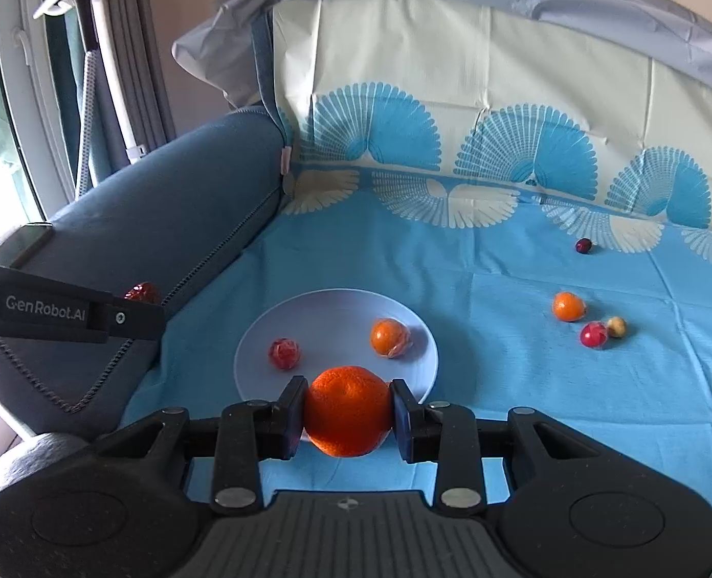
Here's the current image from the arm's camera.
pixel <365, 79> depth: 61.5 cm
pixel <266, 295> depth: 47.7 cm
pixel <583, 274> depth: 47.6 cm
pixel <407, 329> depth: 38.4 cm
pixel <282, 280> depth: 50.0 cm
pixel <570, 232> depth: 55.6 cm
